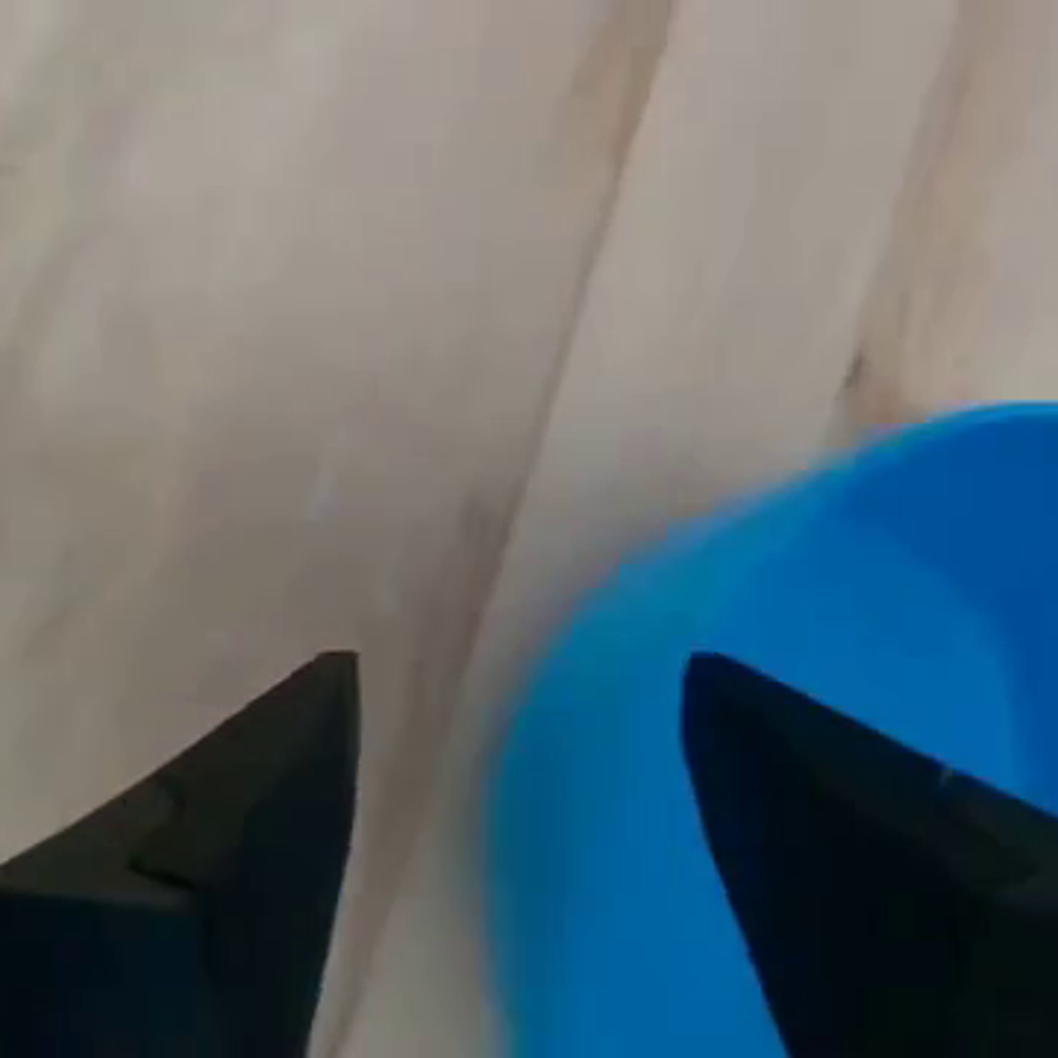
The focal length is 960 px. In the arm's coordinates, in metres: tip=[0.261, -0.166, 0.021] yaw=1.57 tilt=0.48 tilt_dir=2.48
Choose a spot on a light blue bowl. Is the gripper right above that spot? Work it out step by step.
Light blue bowl: at (1030, 586)
Spot straight below the gripper: (432, 669)
Gap right in the picture ≈ 0.088 m
Gap up in the picture ≈ 0.012 m
Picture right, in the arm's axes = (cos(yaw), sin(yaw)) = (cos(1.57), sin(1.57)) = (0.001, 1.000)
Picture up, in the arm's axes = (-sin(yaw), cos(yaw)) = (-1.000, 0.001)
Move = gap right × picture right + gap up × picture up = 0.088 × (0.001, 1.000) + 0.012 × (-1.000, 0.001) = (-0.012, 0.088) m
New position = tip + move = (0.261, -0.166) + (-0.012, 0.088) = (0.249, -0.078) m
Distance to move = √((-0.012)² + 0.088²) = 0.089 m
Lined up (within 0.02 m)? 0.089 ≥ 0.02, so no
